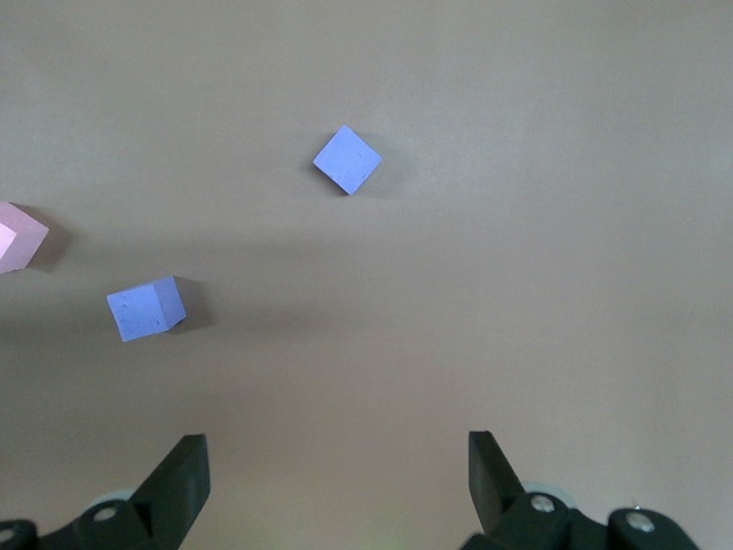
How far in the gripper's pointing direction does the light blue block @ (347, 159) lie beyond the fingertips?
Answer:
Around 38.5 cm.
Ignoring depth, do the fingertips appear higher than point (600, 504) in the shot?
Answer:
Yes.
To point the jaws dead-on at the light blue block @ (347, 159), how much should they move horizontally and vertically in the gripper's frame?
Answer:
1.2 cm left, then 15.6 cm up.
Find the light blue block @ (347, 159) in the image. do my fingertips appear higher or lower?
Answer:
Lower.
